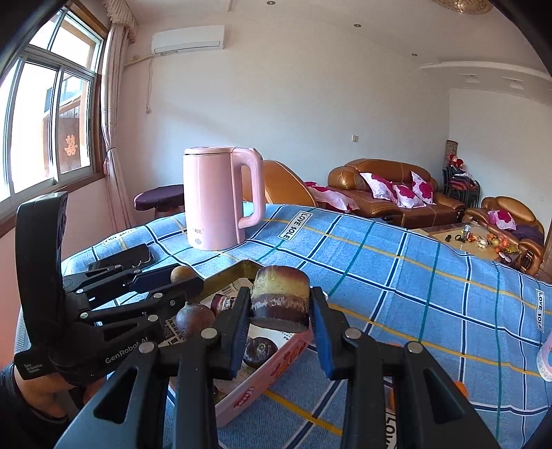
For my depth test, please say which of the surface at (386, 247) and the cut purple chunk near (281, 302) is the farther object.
surface at (386, 247)

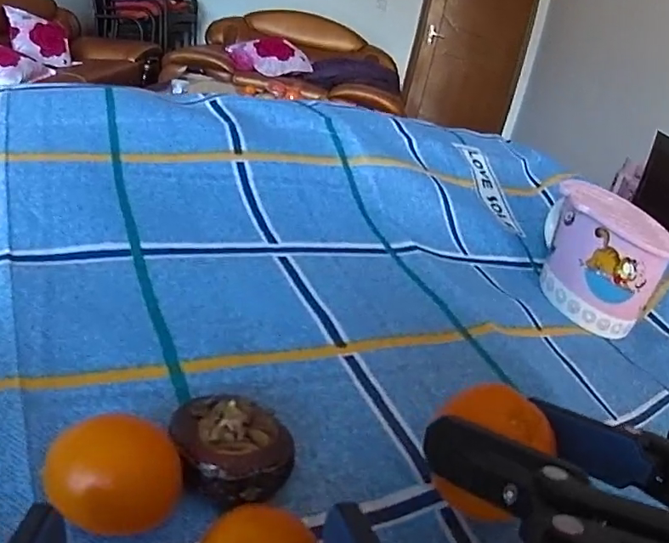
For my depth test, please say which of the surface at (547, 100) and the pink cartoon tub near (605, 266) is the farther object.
surface at (547, 100)

